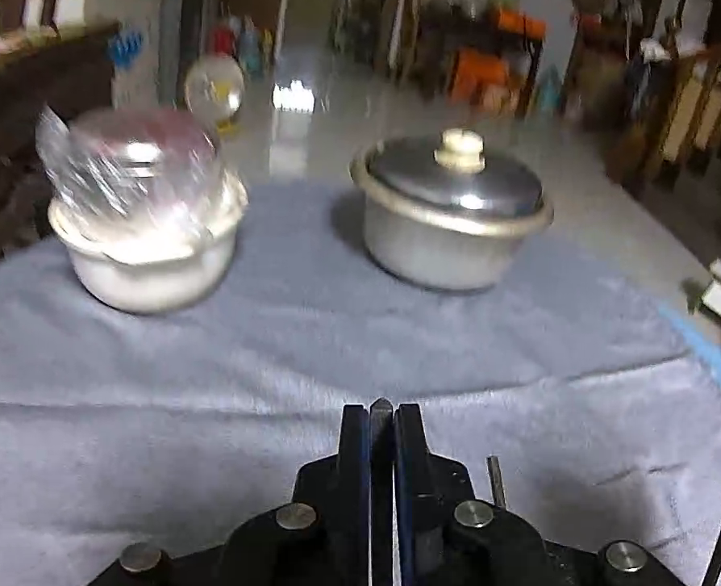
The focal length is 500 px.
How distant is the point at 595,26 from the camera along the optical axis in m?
4.12

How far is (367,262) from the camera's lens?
54.2 cm

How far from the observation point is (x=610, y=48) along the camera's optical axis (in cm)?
417.5

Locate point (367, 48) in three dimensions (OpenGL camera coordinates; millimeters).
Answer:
(57, 2404, -4473)

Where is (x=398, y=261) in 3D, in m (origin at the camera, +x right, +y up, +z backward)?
(0.038, 0.032, -0.506)

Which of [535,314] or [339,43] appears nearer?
[535,314]

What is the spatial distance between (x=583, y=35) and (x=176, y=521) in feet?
17.50

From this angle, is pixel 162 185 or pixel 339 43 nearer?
pixel 162 185

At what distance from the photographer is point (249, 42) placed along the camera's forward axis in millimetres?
3678

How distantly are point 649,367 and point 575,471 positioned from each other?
0.633ft

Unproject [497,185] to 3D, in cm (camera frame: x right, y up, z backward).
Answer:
(14.0, 11.0, -48.6)

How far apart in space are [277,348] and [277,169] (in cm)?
194.2

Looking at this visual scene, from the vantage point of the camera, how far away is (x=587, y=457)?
35.6 cm

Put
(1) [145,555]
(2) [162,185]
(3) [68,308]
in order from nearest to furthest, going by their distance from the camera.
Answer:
(1) [145,555]
(2) [162,185]
(3) [68,308]

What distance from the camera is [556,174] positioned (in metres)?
2.83

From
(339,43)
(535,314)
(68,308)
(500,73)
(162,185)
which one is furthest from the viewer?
(339,43)

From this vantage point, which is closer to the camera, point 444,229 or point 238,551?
point 238,551

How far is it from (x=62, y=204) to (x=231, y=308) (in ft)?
0.61

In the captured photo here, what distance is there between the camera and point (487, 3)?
12.903 feet

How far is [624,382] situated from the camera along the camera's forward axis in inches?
17.22

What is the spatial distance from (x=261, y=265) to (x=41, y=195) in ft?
1.17

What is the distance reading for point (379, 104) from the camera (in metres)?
3.50

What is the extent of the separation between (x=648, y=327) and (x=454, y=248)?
275mm
